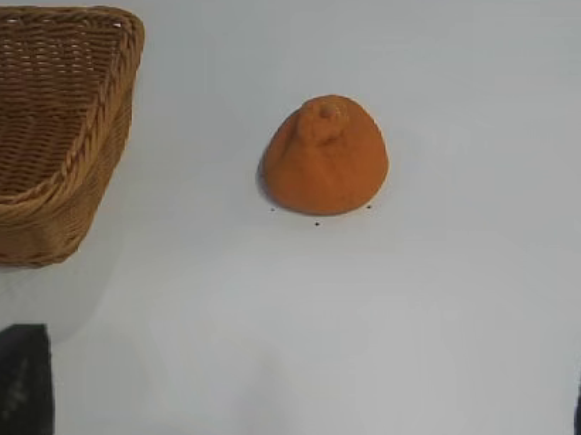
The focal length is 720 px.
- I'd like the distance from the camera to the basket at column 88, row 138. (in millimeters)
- 418 mm
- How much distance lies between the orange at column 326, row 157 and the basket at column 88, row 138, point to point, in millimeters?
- 139 mm
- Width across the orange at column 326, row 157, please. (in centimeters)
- 8.4 cm
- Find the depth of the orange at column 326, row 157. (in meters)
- 0.439 m
